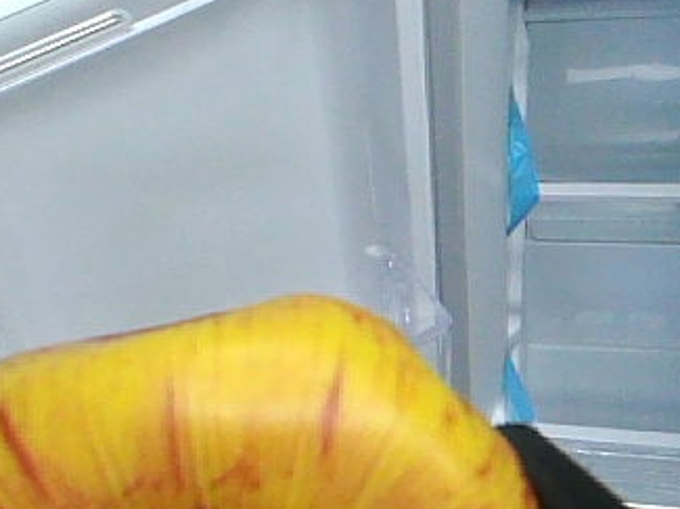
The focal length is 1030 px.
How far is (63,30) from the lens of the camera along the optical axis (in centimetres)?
46.7

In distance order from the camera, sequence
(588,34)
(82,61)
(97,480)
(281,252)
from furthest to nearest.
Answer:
(588,34), (281,252), (82,61), (97,480)

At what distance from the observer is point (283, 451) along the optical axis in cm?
8.6

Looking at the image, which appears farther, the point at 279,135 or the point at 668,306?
the point at 668,306

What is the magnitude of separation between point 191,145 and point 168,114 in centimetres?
2.9

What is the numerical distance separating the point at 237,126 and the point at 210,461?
55.6 centimetres

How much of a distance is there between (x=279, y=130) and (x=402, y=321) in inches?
6.87

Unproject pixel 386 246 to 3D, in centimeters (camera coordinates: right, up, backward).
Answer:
(3.2, 0.6, -75.0)

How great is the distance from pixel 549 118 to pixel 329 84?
75.1 cm

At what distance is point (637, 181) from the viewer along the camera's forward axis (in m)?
1.40

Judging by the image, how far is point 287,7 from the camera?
0.60 metres

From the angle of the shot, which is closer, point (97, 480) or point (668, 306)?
point (97, 480)

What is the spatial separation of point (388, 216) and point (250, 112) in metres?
0.15

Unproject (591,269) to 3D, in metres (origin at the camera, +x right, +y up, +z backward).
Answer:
(0.324, -0.018, -1.401)

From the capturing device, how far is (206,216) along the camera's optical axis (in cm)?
65.5

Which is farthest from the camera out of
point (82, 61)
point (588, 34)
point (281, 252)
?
point (588, 34)

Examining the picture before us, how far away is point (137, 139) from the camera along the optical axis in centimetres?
59.0

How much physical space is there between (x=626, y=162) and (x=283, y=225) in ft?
2.61

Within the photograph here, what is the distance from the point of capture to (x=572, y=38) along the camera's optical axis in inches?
49.96

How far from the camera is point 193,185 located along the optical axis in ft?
2.08

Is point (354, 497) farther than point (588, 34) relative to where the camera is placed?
No

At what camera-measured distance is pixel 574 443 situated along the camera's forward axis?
110.0 cm

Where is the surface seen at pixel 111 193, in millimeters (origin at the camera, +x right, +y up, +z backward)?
(-135, 36, -602)
